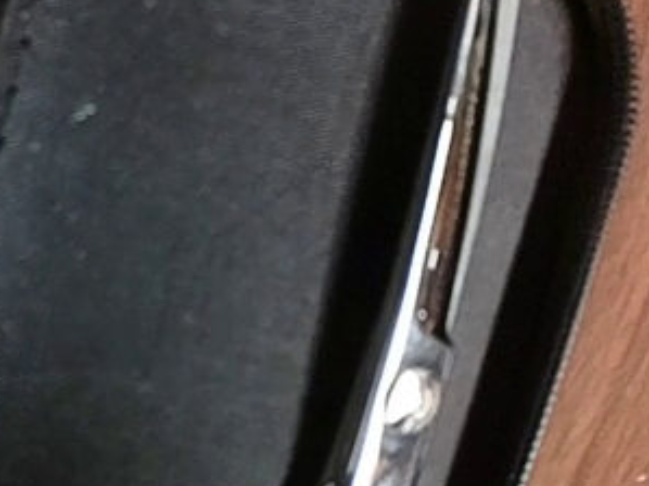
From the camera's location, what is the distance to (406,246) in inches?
3.57

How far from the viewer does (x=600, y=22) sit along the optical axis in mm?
111

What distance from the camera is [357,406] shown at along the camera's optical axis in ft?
0.290

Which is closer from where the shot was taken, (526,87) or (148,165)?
(148,165)

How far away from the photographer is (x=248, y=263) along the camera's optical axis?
8.1 cm

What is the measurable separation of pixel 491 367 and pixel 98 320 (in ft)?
0.198

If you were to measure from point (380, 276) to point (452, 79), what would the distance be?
0.027 m

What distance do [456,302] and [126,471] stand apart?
0.048m

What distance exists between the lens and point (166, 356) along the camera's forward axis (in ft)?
0.249

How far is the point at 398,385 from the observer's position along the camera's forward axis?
0.297ft

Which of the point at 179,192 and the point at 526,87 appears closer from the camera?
the point at 179,192

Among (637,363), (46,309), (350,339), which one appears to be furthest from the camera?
(637,363)

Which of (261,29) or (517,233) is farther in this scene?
(517,233)

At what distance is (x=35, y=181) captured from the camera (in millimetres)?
67

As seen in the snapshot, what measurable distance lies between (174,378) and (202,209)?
0.019 meters

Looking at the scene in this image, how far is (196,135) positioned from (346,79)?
2.1 centimetres

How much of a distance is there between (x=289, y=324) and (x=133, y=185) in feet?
0.081

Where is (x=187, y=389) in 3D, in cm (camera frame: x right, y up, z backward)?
(-1.5, -1.6, -7.8)

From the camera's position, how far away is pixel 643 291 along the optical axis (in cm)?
13.2

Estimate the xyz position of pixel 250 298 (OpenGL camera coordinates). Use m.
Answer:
(-0.008, -0.006, -0.082)

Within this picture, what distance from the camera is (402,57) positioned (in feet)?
0.299

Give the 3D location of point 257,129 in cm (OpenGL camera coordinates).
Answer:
(-0.7, 1.3, -8.1)

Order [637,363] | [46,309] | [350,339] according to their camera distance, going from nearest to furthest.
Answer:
1. [46,309]
2. [350,339]
3. [637,363]
